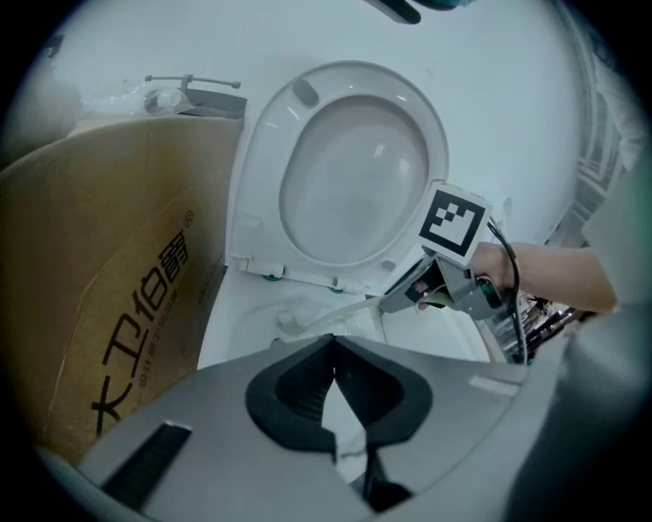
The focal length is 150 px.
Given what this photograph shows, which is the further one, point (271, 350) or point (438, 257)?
point (438, 257)

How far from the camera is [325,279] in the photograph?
0.37 meters

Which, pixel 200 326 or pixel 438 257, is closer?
pixel 438 257

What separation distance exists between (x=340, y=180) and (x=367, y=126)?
9.5 cm

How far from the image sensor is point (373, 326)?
0.37m

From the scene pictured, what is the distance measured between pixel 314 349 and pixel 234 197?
23.1 centimetres

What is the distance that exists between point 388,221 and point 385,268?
0.11 meters

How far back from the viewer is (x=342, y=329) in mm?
390

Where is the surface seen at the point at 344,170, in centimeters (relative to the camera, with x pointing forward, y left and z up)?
(22.6, -2.7, 14.3)

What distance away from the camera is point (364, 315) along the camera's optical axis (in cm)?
38.0

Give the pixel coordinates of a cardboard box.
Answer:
(113, 307)

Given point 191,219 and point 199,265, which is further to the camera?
point 199,265

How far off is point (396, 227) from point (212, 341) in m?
0.39

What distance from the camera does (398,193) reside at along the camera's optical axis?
10.21 inches

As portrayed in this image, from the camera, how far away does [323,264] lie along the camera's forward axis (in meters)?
0.31

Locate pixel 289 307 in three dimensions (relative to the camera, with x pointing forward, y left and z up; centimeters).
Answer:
(37.6, 9.7, -12.1)

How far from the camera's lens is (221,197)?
377 mm

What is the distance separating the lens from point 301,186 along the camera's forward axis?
229 millimetres
